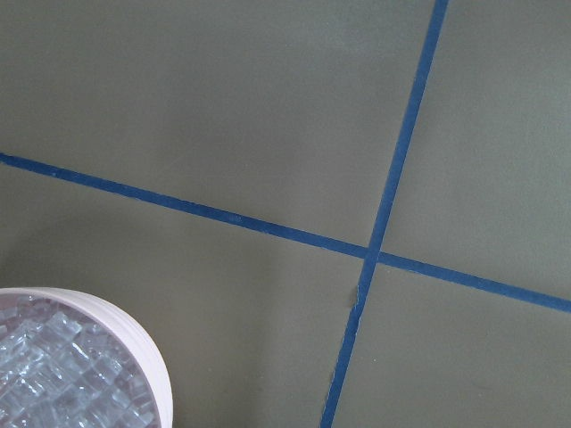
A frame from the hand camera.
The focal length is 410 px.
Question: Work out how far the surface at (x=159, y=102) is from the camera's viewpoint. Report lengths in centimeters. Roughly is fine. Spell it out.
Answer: thirty-six centimetres

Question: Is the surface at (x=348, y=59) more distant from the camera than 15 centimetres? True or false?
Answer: true

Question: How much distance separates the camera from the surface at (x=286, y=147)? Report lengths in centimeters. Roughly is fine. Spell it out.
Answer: thirty-five centimetres

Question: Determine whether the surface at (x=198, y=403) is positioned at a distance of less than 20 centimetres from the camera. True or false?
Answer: false

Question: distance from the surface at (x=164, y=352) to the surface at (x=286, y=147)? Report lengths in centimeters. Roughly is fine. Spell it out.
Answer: twenty-one centimetres

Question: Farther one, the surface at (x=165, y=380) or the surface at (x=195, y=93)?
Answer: the surface at (x=195, y=93)

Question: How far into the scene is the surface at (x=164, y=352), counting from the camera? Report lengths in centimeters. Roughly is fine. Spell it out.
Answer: thirty-seven centimetres

